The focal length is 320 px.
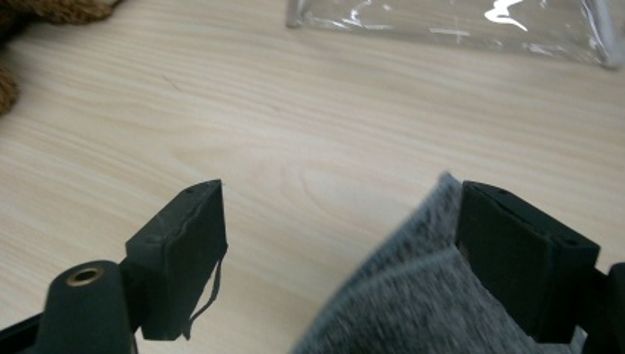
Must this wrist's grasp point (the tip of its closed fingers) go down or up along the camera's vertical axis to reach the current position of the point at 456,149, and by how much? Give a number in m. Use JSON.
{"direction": "up", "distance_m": 0.024}

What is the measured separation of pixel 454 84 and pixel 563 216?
0.11 meters

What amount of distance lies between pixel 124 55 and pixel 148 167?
0.12 m

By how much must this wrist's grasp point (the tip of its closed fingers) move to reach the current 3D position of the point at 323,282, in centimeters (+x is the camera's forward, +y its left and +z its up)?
(6.4, 0.2, -5.2)

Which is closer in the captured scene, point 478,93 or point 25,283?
point 25,283

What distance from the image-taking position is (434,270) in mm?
173

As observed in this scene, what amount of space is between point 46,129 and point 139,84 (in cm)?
7.4

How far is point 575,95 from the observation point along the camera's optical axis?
220 millimetres

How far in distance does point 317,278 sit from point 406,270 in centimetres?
4.9

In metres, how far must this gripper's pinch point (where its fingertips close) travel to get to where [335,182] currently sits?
0.09

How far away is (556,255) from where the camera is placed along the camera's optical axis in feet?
0.21

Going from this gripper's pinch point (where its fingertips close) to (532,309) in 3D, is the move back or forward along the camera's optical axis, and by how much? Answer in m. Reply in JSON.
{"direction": "back", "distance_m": 0.044}

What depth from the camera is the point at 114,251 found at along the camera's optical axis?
0.631ft

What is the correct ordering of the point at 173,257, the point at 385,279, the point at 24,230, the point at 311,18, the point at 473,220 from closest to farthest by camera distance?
the point at 173,257, the point at 473,220, the point at 385,279, the point at 24,230, the point at 311,18

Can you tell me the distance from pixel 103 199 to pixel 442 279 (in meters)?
0.21

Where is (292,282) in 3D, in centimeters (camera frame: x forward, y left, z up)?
(17.8, 1.1, -5.9)

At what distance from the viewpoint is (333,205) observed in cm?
19.6

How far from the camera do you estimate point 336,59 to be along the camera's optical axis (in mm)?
250

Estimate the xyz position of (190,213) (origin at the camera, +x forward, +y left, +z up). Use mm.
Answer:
(78, 30, -9)

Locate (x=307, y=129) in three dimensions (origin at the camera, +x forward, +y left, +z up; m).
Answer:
(0.222, 0.003, 0.033)

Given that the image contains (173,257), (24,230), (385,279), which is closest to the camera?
(173,257)

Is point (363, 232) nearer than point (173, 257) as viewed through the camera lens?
No

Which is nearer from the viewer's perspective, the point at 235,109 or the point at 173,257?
the point at 173,257

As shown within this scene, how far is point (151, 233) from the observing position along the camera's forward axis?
2.67 inches

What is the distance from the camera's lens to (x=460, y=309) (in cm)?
16.4

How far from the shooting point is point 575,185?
191mm

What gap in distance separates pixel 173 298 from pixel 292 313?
115mm
